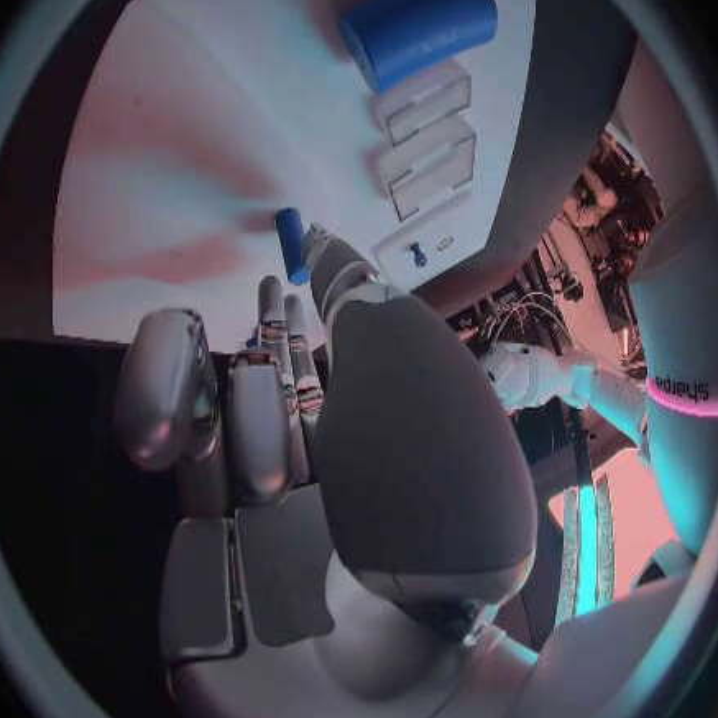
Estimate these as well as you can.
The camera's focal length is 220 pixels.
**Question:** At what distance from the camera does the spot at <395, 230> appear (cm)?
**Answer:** 19.9cm

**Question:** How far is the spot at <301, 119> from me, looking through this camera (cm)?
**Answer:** 8.1cm

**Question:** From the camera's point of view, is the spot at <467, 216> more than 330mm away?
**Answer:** No

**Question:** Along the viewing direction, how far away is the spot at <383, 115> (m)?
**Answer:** 0.093m

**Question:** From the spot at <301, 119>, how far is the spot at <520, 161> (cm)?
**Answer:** 21.7cm

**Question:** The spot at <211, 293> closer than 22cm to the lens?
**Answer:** Yes

